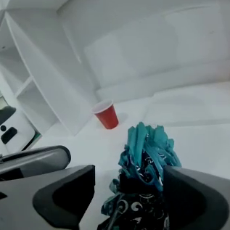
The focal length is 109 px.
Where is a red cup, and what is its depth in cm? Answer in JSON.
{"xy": [106, 115], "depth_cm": 32.8}
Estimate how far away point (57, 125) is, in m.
0.568
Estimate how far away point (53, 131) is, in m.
0.530
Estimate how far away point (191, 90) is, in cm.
35.2
